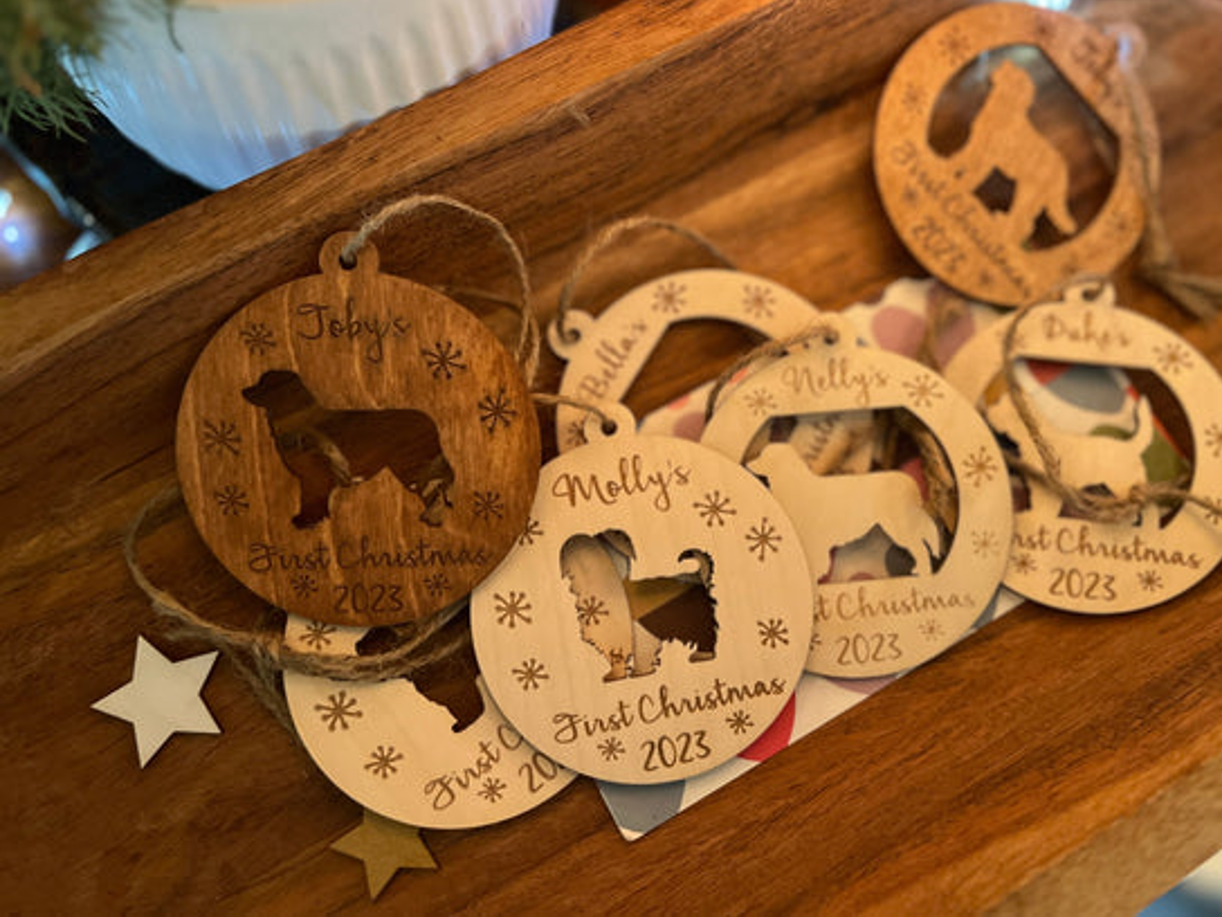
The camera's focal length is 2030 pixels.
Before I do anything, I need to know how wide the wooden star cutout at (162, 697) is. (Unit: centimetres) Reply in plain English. The wooden star cutout at (162, 697) is approximately 2.5 centimetres in width.
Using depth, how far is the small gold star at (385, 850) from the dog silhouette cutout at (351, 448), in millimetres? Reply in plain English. The 3D distance between the small gold star at (385, 850) and the dog silhouette cutout at (351, 448) comes to 96 millimetres.
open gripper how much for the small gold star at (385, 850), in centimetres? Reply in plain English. The width across the small gold star at (385, 850) works out to 2.2 centimetres.
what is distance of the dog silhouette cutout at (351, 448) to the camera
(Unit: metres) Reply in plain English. The distance from the camera to the dog silhouette cutout at (351, 448) is 0.484 metres.
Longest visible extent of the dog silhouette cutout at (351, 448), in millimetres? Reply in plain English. A ruler laid along the dog silhouette cutout at (351, 448) would read about 54 millimetres.
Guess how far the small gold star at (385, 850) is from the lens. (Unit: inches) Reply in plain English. Seen from the camera, the small gold star at (385, 850) lies at a depth of 17.6 inches.
